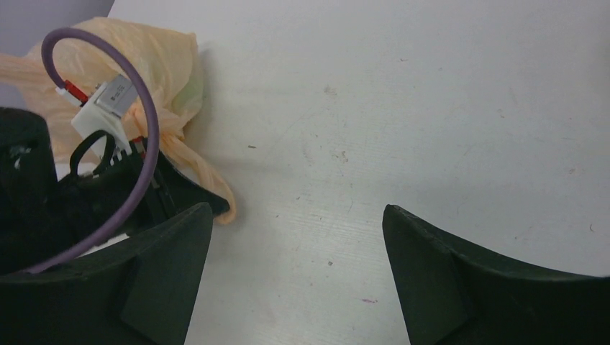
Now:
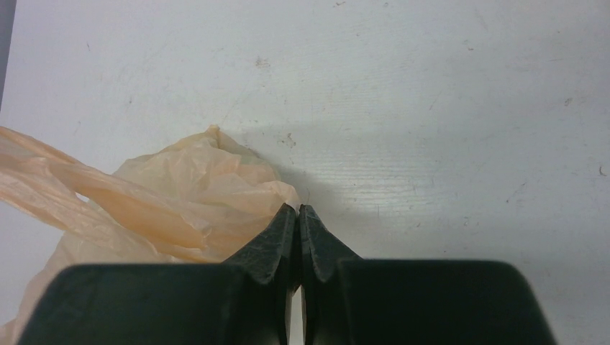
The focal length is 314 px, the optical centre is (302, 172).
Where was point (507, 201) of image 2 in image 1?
[515, 238]
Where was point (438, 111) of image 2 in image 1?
[470, 158]
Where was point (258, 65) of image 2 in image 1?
[326, 91]
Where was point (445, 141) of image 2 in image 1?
[472, 182]
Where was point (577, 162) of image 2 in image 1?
[574, 217]
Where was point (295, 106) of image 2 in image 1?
[352, 130]
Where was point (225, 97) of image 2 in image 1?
[292, 111]
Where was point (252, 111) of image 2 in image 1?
[314, 127]
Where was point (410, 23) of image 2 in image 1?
[457, 87]
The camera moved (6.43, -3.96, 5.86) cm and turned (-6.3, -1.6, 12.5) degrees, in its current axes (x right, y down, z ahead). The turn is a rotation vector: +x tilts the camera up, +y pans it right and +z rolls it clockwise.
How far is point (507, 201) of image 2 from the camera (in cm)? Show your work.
Same point in image 1: (515, 238)
Lens distortion: small
Corrected for the turn = (515, 238) rotated by (6.3, 1.6, -12.5) degrees = (532, 155)
Disparity in y = 155 − 201 = -46 px
Pixels from centre = 155 − 172 = -17 px
Depth = (focal length × move down − pixels from centre × move ahead) ÷ disparity = (314 × (-3.96) − (-17) × 5.86) ÷ (-46) = (-1243.44 − (-99.62)) ÷ (-46) = -1143.82 ÷ (-46) = 24.9 cm
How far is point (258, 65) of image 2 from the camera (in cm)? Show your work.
Same point in image 1: (326, 91)
Lens distortion: small
Corrected for the turn = (326, 91) rotated by (6.3, 1.6, -12.5) degrees = (313, 49)
Disparity in x = 313 − 258 = 55 px
Pixels from centre = 313 − 302 = 11 px
Depth = (focal length × move right − pixels from centre × move ahead) ÷ disparity = (314 × 6.43 − 11 × 5.86) ÷ 55 = (2019.02 − 64.46) ÷ 55 = 1954.56 ÷ 55 = 35.5 cm
